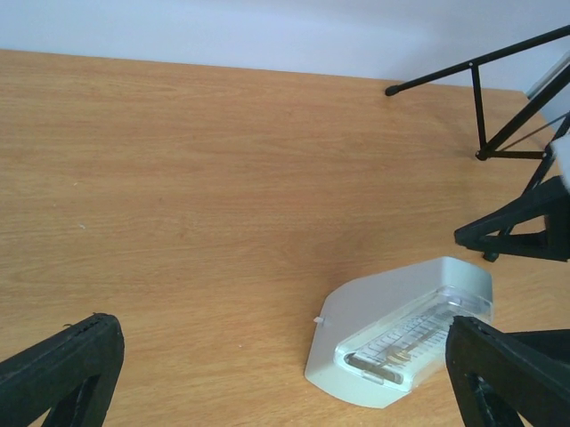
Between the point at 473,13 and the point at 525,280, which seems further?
the point at 473,13

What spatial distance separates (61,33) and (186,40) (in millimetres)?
177

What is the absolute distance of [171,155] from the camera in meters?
0.47

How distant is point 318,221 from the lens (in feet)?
1.55

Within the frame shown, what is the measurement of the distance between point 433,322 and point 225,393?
21.0 centimetres

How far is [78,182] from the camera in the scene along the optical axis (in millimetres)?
419

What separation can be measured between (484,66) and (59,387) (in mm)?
879

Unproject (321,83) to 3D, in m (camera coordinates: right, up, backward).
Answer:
(0.072, 0.236, -0.641)

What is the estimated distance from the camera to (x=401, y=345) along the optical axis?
0.28 meters

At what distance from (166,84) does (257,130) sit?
162 millimetres

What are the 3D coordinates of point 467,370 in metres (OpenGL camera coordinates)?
(0.045, -0.039, -0.084)

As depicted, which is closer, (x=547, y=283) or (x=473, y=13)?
(x=547, y=283)

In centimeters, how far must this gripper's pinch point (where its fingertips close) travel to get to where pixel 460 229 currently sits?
21.5

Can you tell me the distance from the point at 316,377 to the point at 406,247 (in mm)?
228

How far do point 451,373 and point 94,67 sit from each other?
60.8 centimetres

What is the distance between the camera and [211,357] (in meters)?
0.35

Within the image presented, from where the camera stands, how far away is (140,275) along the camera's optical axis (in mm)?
378

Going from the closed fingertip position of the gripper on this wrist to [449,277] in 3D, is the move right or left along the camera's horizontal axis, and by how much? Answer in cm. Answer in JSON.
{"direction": "right", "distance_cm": 11.0}

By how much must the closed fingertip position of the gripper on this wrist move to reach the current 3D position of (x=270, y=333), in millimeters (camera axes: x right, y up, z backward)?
(-14, -99, -283)

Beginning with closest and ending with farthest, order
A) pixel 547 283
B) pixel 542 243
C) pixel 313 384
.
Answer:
pixel 542 243 < pixel 313 384 < pixel 547 283

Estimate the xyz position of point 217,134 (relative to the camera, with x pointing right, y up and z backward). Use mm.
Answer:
(-95, 112, -513)

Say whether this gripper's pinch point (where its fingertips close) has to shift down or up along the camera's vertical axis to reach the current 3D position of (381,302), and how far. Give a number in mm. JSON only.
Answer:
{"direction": "down", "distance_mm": 41}

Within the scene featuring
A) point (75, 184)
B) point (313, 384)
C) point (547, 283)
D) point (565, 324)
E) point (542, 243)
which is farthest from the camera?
point (547, 283)

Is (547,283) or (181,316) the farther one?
(547,283)

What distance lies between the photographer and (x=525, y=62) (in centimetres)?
74.6

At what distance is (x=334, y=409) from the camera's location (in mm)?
352

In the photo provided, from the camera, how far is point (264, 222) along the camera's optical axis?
1.482ft
